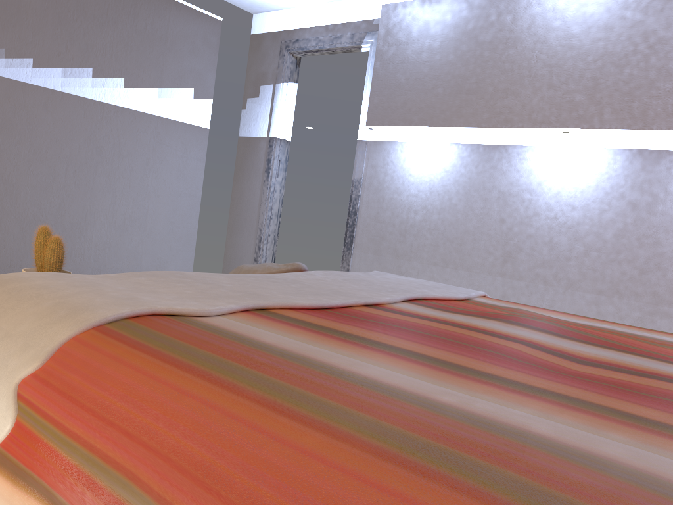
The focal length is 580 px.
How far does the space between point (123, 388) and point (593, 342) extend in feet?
3.88

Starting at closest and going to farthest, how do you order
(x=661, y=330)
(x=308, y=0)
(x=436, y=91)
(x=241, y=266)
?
(x=241, y=266), (x=661, y=330), (x=436, y=91), (x=308, y=0)

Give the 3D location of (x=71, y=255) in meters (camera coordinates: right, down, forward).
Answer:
(-1.88, 0.02, 4.14)

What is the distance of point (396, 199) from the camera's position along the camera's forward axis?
4.15 metres

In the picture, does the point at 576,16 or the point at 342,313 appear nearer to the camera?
the point at 342,313

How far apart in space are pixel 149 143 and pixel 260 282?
3.18 m

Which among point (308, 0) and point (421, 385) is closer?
point (421, 385)

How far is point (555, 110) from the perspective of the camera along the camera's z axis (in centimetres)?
326

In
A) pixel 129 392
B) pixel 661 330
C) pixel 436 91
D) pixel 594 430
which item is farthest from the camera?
pixel 436 91

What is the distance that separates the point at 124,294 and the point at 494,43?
298cm

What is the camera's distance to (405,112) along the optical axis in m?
3.87

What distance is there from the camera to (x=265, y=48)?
5.02 metres

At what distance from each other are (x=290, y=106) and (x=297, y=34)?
575mm

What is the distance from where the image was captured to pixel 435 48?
3743 mm

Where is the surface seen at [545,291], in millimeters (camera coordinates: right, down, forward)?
(1248, 234, 3485)

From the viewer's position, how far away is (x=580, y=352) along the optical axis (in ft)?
4.52

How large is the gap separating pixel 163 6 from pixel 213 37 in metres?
0.50

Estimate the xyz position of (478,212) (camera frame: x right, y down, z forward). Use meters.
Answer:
(0.91, -0.26, 3.76)

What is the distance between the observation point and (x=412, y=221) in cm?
406

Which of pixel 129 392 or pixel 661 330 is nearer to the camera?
pixel 129 392

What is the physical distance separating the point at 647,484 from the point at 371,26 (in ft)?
13.7

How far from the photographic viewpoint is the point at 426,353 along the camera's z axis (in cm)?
111

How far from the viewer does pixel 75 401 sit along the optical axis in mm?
875
